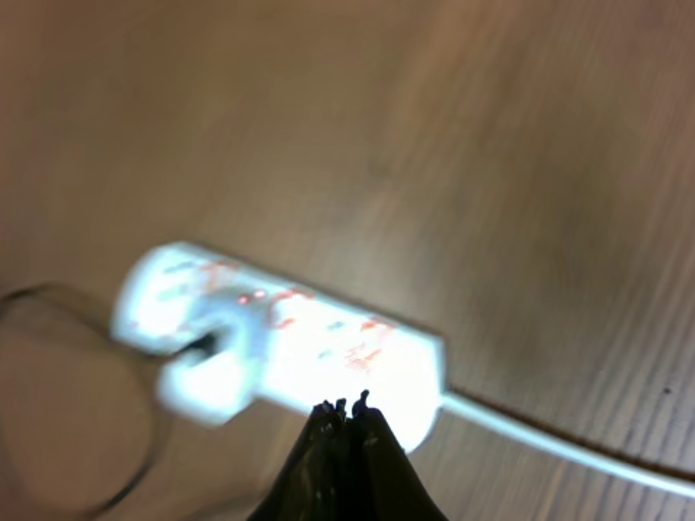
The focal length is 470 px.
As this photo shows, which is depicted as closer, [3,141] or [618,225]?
[618,225]

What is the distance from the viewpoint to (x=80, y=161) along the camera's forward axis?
0.347m

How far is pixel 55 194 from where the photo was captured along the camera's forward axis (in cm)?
35.1

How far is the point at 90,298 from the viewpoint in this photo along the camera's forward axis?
13.52 inches

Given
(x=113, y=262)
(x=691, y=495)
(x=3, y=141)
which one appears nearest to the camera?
(x=691, y=495)

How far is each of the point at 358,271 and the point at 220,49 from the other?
0.592 feet

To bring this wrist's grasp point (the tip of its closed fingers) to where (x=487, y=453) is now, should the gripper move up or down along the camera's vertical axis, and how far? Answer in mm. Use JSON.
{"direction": "down", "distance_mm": 83}

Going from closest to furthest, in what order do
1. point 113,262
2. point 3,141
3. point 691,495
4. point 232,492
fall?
point 691,495 < point 232,492 < point 113,262 < point 3,141

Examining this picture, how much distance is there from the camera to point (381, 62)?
0.300 meters

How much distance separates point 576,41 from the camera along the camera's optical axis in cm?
27.6

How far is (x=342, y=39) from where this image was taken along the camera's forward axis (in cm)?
30.6

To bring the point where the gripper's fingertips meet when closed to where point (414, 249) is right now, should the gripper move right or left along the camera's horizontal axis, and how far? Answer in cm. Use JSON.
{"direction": "right", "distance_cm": 4.0}

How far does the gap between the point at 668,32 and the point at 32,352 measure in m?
0.475

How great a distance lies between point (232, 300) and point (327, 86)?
0.152m

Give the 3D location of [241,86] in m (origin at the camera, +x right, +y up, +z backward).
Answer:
(-0.072, 0.119, -0.320)

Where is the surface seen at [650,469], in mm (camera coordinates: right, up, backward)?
(174, -120, -263)

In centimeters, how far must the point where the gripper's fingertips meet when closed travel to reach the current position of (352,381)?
18.4

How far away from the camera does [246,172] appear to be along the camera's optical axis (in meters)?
0.319

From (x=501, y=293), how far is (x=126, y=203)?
264 mm

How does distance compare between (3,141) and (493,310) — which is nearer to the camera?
(493,310)

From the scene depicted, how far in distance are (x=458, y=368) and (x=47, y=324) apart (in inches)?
11.75

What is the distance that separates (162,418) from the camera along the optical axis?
12.96 inches

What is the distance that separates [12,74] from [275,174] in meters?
0.230

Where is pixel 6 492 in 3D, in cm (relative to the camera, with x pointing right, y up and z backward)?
(-25.6, -17.5, -35.7)

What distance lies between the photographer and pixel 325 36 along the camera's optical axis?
1.012 feet

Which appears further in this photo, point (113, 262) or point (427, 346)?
point (113, 262)

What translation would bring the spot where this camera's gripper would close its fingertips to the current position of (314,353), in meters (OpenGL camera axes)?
(-0.021, -0.021, -0.185)
